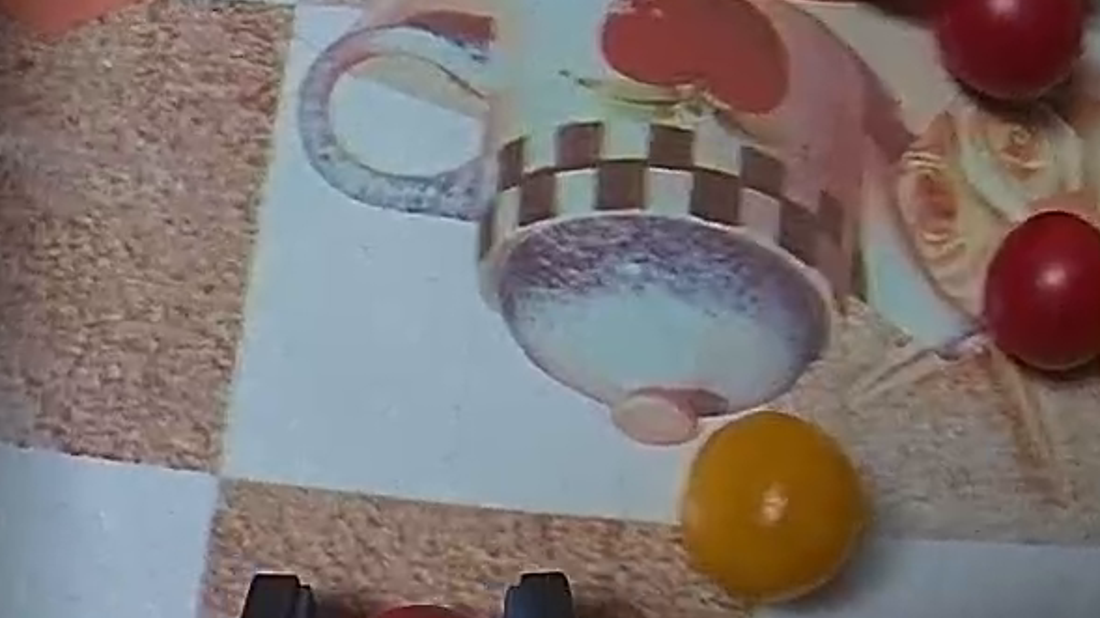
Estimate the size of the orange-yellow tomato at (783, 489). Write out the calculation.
Real span ≈ 2.0 cm
Edge pixels: (715, 583), (824, 434)
Span in the image = √((824 − 715)² + (583 − 434)²) = 185 px
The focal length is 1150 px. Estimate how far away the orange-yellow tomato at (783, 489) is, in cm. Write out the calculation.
Depth = focal length × real span ÷ span in the image = 1150 × 2.0 ÷ 185 = 12.4 cm
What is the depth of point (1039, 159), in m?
0.150
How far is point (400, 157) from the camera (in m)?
0.146
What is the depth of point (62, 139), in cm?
14.5
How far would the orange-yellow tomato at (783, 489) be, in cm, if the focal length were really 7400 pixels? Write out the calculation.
Depth = focal length × real span ÷ span in the image = 7400 × 2.0 ÷ 185 = 80.0 cm
